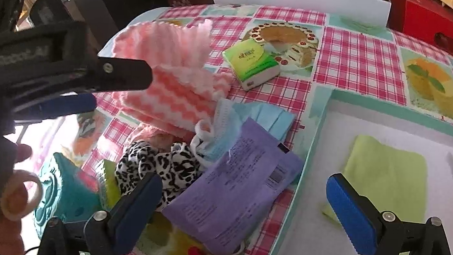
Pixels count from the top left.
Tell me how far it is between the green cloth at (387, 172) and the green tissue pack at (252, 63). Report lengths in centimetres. around 17.6 centimetres
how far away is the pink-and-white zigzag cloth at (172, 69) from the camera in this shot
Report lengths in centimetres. around 15.2 centimetres
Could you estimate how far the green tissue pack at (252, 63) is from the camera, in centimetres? around 21.4 centimetres
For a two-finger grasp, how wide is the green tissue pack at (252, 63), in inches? around 1.8 inches
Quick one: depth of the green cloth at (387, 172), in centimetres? around 13.1 centimetres
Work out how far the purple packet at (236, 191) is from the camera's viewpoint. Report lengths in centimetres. around 13.4 centimetres
